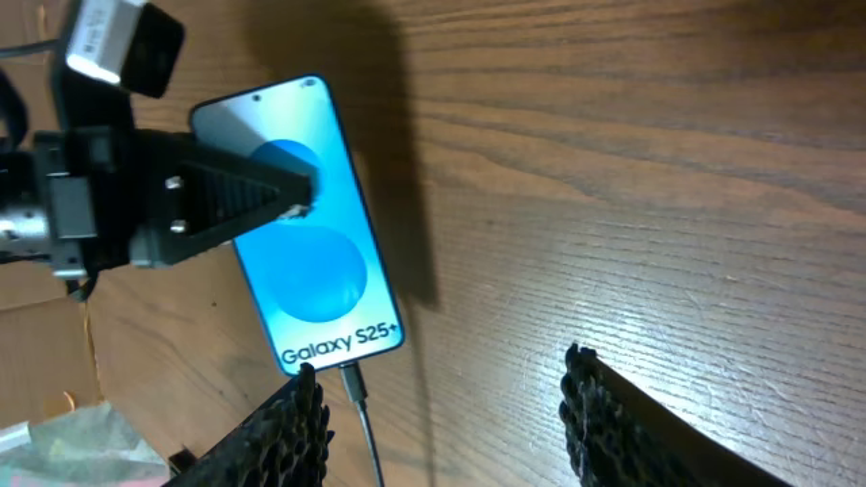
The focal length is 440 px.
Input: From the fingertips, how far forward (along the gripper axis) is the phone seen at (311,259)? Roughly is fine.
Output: about 5 inches
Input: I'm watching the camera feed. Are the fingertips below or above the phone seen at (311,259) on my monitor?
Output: below
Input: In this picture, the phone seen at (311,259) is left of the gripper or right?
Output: left
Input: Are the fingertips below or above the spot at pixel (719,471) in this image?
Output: above
